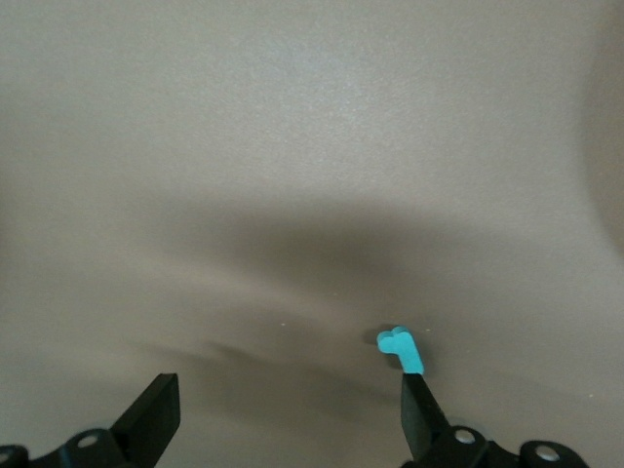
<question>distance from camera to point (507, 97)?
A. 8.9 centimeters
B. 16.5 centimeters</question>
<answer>B. 16.5 centimeters</answer>
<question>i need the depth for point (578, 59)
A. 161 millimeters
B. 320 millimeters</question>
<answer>A. 161 millimeters</answer>
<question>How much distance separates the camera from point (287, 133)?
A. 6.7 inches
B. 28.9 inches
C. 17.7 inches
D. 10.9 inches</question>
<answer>A. 6.7 inches</answer>
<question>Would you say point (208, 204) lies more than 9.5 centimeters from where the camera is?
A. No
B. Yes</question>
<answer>B. Yes</answer>
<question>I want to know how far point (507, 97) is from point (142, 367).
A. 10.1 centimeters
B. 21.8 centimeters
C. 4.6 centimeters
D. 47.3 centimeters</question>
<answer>B. 21.8 centimeters</answer>
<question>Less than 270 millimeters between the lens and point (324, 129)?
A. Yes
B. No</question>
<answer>A. Yes</answer>
